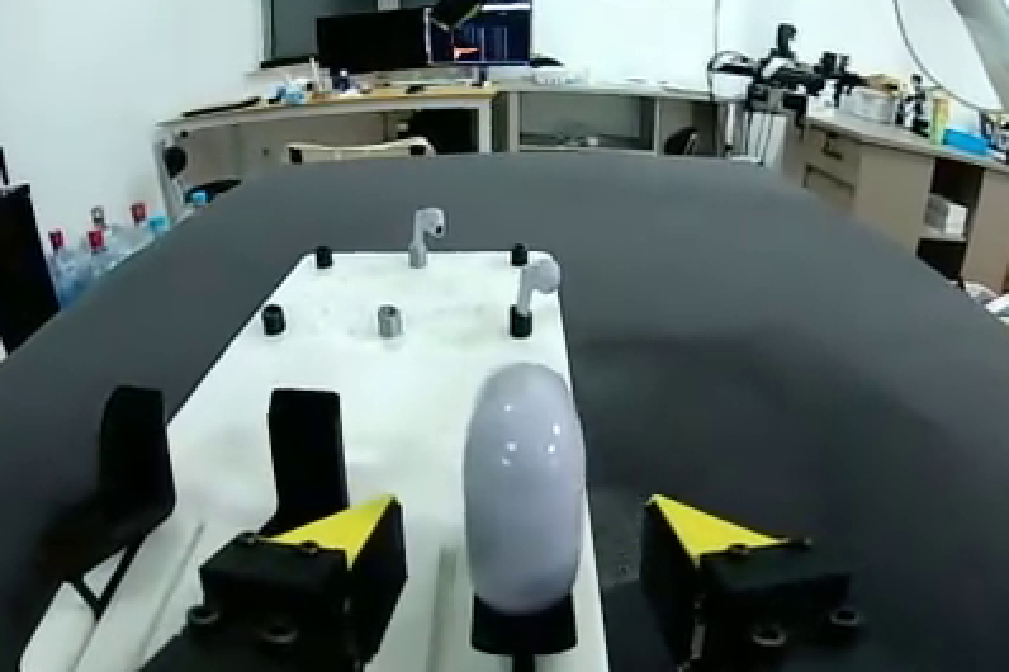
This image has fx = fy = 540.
The real-world width of the earbud case @ x=523, y=478 is close to two centimetres.
The black stand @ x=308, y=439 and the earbud case @ x=523, y=478 are seven centimetres apart.
Of the earbud case @ x=523, y=478 and the black stand @ x=308, y=439, the camera is closer to the earbud case.
